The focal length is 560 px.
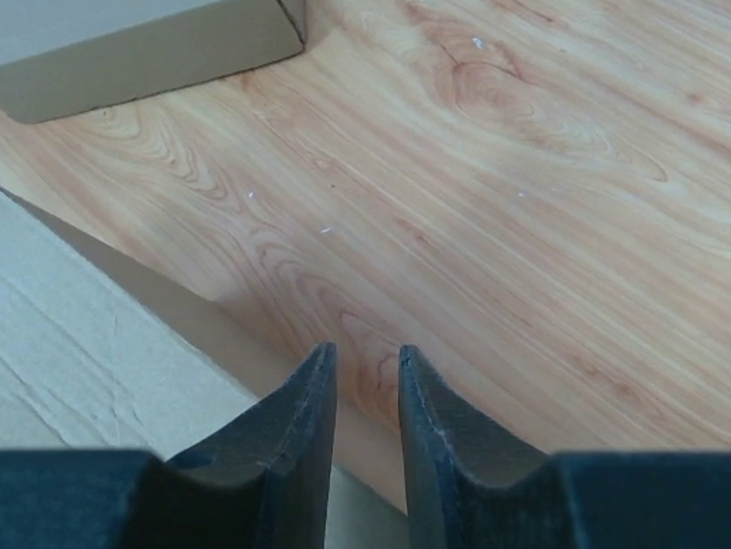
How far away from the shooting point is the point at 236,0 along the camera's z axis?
1.174ft

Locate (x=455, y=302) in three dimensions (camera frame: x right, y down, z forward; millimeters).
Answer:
(54, 17, 331)

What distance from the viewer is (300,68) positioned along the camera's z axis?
0.406m

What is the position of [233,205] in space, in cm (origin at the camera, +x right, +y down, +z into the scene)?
(-9.3, -4.8, 39.2)

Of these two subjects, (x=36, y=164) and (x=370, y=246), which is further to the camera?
(x=36, y=164)

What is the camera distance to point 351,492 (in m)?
0.150

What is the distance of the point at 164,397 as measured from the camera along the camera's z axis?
0.542 ft

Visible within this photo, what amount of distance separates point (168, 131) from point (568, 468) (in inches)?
17.36

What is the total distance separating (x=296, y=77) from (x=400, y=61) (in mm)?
77

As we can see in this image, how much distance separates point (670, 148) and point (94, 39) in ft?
1.250

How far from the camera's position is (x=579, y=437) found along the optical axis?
0.962ft

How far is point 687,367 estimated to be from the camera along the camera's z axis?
0.287 m

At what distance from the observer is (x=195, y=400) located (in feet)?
0.537

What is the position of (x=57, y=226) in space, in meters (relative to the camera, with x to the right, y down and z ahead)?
(-0.114, -0.018, 0.205)

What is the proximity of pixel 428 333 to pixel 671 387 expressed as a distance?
13.3 centimetres

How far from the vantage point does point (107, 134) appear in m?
0.442

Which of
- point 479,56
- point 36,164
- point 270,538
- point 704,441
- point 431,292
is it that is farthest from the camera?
point 36,164

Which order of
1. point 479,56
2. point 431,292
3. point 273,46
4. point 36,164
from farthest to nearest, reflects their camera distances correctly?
point 36,164 > point 273,46 > point 479,56 > point 431,292

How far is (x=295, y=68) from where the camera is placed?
0.407m

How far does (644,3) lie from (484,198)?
0.527 ft

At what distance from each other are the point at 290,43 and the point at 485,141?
0.158m

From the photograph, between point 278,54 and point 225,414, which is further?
point 278,54
